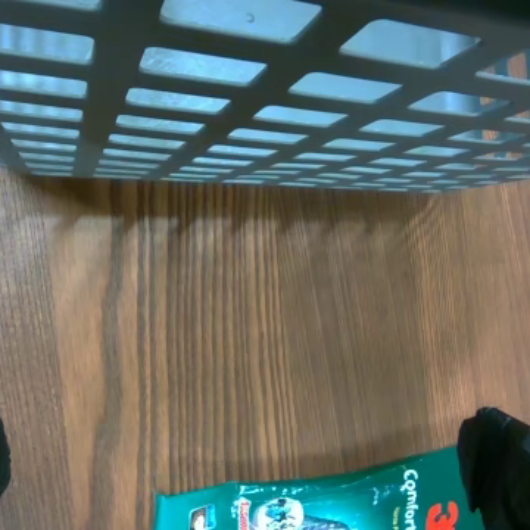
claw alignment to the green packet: 120mm to the right, then 229mm down
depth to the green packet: 345mm
